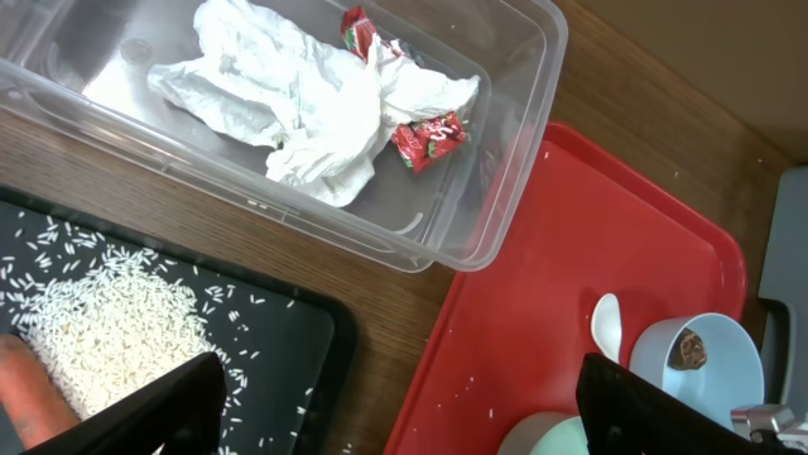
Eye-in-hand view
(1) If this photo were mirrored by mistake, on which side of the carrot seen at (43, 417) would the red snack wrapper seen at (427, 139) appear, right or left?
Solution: Left.
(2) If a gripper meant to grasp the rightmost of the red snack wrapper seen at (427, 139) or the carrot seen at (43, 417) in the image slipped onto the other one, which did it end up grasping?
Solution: The carrot.
